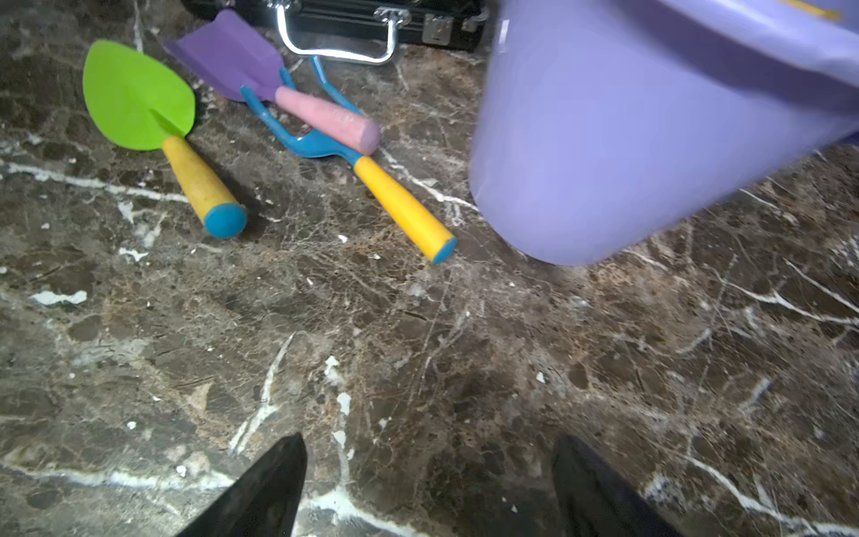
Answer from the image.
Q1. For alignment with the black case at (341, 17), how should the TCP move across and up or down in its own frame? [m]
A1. left: 0.087, up: 0.169

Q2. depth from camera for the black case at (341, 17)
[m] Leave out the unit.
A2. 0.298

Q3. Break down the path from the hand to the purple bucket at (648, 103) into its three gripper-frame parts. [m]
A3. right: 0.083, up: 0.092, forward: 0.066

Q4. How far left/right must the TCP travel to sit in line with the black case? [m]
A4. left: 0.087

